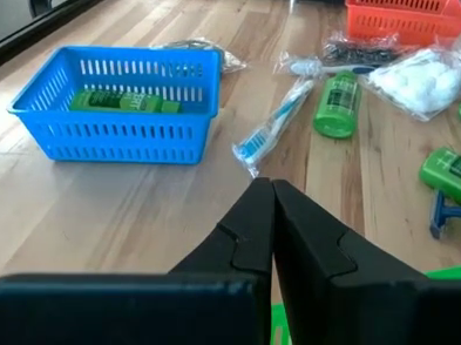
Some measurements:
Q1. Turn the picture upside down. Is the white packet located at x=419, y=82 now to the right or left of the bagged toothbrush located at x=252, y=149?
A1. Left

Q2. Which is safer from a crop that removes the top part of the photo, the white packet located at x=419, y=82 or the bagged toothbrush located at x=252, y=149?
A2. The bagged toothbrush

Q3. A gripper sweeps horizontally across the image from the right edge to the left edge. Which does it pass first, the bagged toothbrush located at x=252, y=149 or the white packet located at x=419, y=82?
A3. The white packet

